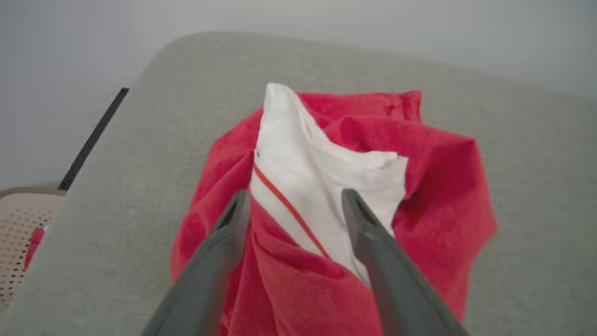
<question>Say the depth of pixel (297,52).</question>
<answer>336 millimeters</answer>
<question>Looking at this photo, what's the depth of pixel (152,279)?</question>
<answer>186 millimeters</answer>
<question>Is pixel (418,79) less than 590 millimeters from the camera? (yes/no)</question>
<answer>yes</answer>
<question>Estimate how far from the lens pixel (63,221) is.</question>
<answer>206 millimeters</answer>
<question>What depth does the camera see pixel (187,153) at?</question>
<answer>248 millimeters</answer>
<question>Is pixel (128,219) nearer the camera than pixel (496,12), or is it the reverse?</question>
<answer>pixel (128,219)</answer>
